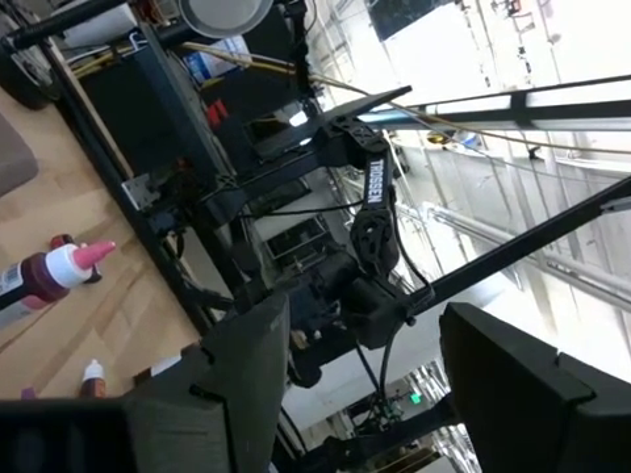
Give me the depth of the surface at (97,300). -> Its depth is about 0.513 m.
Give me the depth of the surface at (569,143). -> Its depth is about 3.253 m.
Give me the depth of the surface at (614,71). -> Its depth is about 2.575 m.
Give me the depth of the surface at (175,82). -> Its depth is about 1.195 m.
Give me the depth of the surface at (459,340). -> Its depth is about 0.091 m.
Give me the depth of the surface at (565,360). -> Its depth is about 0.070 m.
